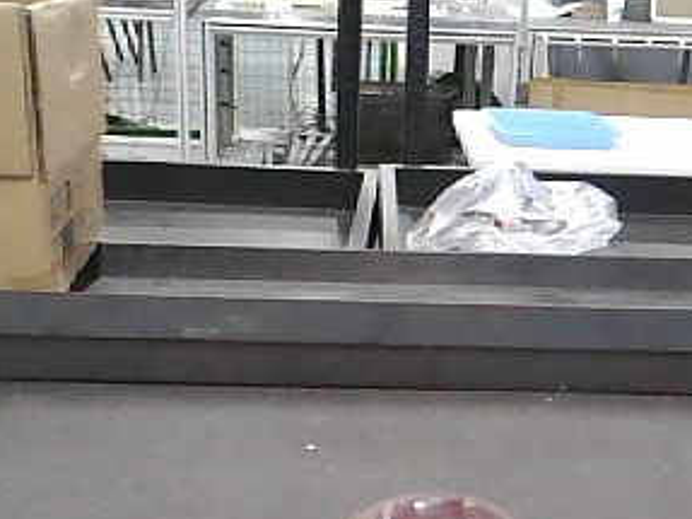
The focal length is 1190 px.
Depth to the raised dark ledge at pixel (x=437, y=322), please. Approximately 94 centimetres.
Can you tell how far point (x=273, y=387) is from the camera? Maybe 96 centimetres.
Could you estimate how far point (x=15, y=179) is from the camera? 96 centimetres or so.
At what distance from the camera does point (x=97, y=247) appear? I'd say 117 centimetres.
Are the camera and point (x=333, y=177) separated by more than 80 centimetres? yes
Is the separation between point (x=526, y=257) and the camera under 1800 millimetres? yes
